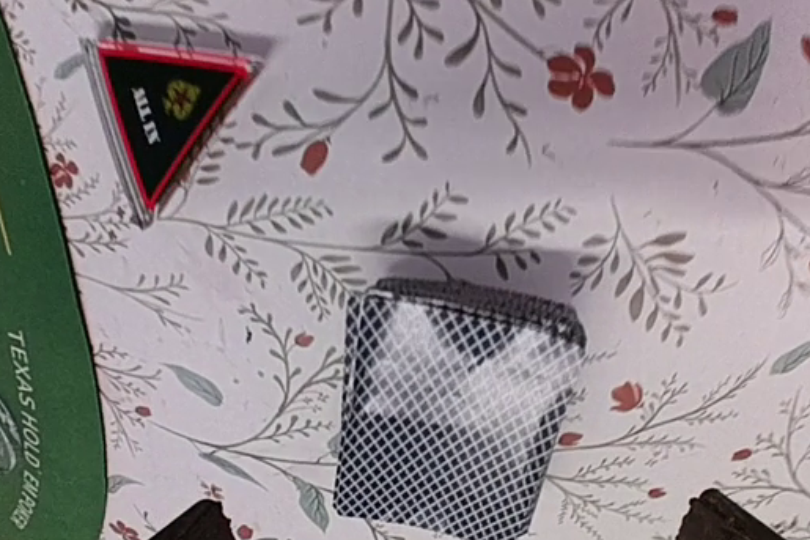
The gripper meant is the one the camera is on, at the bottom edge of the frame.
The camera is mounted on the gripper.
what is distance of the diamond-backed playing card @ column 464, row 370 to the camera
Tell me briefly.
5.7 inches from the camera.
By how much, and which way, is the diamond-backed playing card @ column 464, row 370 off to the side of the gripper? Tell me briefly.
Looks like 0.1 inches to the right.
